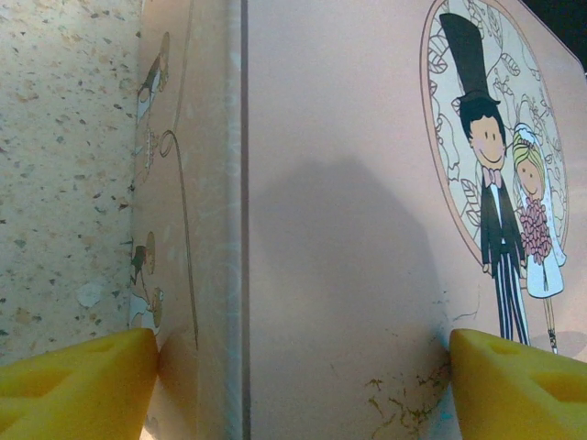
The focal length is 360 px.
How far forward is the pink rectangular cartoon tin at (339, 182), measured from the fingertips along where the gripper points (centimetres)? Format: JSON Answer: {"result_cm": 0.9}
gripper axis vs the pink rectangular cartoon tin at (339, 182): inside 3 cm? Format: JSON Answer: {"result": false}
